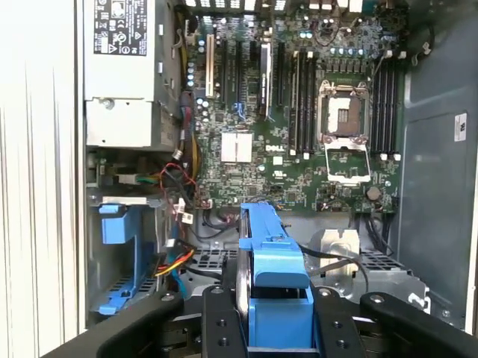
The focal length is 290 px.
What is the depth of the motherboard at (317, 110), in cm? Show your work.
Actual size ≈ 30.4 cm
Opposite edges: (196, 110), (400, 110)
Size in pixels = 400 - 196 = 204 px
Depth = focal length × actual size / size in pixels = 290 × 30.4 / 204 = 43.2 cm
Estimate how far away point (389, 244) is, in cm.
46.5
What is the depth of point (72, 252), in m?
0.282
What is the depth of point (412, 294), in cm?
32.9
